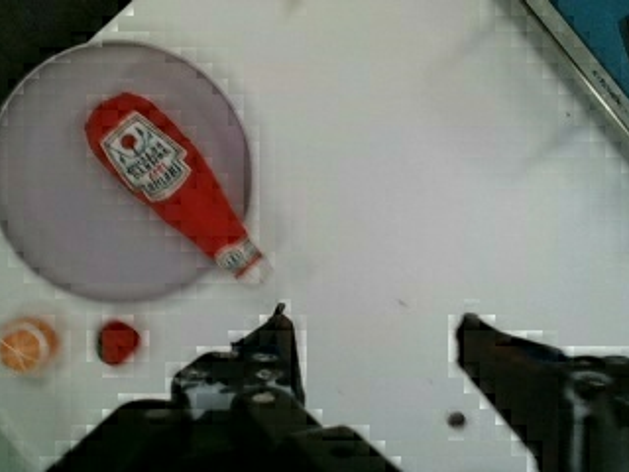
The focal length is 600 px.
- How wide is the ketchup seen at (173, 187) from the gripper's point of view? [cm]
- Maybe 6.1 centimetres.
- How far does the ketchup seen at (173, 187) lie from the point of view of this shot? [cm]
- It's 52.9 centimetres away.
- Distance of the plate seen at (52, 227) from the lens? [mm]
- I'd estimate 564 millimetres.
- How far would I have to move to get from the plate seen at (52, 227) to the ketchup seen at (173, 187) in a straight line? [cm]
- It comes to 12.8 centimetres.
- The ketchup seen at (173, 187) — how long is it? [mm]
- around 210 millimetres
